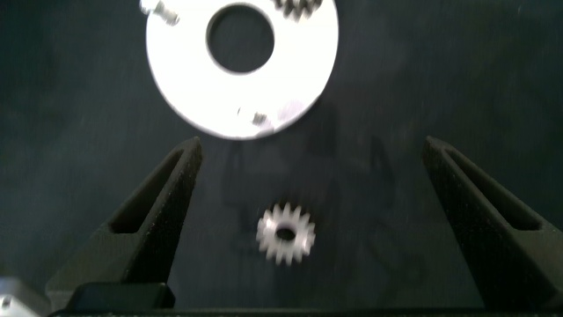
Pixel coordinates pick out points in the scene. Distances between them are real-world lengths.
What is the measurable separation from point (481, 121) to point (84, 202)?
31.8cm

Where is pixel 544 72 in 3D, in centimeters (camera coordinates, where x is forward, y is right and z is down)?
(19.5, 17.8, -5.9)

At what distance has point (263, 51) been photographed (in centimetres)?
20.6

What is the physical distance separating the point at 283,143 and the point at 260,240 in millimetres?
81

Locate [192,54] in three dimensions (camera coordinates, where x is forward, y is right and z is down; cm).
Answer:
(20.2, -6.6, -7.4)

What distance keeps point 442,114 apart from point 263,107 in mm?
128

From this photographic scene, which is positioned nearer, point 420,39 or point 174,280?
point 420,39

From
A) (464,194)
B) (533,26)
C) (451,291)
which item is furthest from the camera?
(451,291)

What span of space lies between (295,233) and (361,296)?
3.00 inches

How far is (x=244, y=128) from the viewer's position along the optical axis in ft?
0.683

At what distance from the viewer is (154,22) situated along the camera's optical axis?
20.0 cm

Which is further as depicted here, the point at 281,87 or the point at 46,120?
the point at 46,120

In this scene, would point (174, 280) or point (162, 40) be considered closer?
point (162, 40)

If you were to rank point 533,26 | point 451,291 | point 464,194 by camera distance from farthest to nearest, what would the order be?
point 451,291 → point 533,26 → point 464,194

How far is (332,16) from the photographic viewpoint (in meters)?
0.189

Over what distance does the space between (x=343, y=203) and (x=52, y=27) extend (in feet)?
0.861

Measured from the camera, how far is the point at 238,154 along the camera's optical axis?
0.221 metres

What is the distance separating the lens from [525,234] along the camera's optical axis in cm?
7.4

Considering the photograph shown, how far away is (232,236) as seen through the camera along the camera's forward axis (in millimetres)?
232

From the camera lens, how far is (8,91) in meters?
0.230

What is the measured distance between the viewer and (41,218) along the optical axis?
245mm

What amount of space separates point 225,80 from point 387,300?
213 millimetres

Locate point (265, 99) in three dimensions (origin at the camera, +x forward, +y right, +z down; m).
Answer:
(0.203, -0.014, -0.042)
